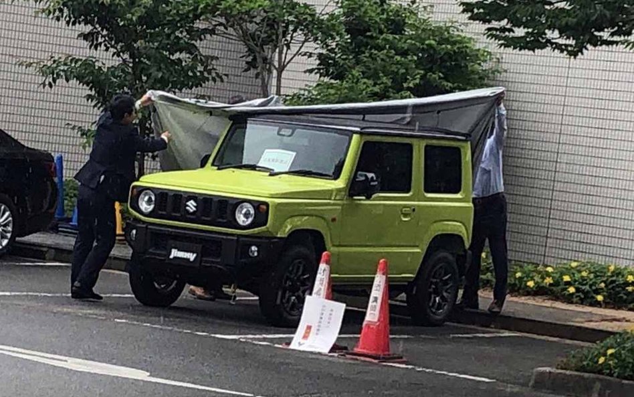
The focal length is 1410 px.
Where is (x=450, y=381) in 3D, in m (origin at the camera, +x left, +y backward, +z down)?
(-0.97, -10.25, 1.33)

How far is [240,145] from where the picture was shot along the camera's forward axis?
13609mm

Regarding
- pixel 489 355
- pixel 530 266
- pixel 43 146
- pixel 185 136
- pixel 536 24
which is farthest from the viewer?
pixel 43 146

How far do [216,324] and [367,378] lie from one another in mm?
2728

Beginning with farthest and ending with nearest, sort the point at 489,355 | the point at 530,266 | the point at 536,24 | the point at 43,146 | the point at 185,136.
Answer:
the point at 43,146, the point at 530,266, the point at 185,136, the point at 489,355, the point at 536,24

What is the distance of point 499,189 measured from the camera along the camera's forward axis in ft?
48.0

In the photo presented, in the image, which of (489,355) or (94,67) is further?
(94,67)

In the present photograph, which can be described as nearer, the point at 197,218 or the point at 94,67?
the point at 197,218

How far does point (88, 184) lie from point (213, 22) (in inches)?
216

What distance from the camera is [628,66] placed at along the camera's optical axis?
56.9 ft

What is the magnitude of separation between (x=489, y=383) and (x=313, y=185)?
297cm

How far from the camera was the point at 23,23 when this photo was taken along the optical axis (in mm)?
21922

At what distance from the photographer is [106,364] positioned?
9.51 meters

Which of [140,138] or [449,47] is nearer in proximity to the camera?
[140,138]

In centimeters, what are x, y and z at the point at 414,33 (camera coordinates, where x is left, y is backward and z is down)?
(-128, -1836, -215)

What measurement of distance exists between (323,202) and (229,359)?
2.67m

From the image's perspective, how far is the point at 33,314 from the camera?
11719 millimetres

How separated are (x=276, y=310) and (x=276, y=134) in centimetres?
191

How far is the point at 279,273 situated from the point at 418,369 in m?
1.95

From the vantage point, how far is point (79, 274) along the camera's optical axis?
525 inches

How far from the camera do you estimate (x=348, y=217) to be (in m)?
12.8

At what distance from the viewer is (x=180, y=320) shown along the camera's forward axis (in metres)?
12.4

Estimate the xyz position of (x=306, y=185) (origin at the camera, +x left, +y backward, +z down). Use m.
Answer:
(0.09, -12.52, -0.11)
